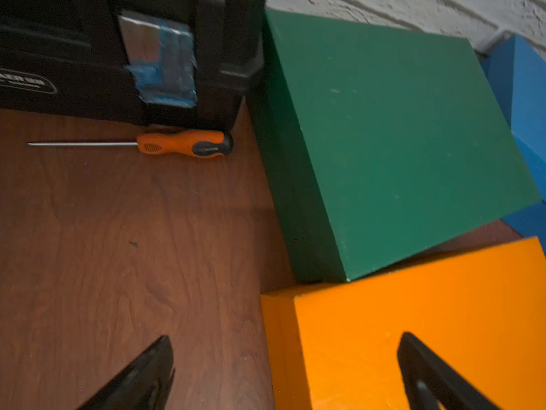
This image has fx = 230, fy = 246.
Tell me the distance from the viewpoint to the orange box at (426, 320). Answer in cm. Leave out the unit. 19.4
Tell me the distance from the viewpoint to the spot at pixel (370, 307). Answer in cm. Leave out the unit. 18.1
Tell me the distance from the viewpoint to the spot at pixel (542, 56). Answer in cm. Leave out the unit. 44.5
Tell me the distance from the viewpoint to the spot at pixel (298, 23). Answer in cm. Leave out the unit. 22.9
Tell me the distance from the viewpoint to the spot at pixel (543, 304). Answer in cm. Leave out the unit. 24.4
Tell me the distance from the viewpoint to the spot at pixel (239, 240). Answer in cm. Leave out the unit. 28.1
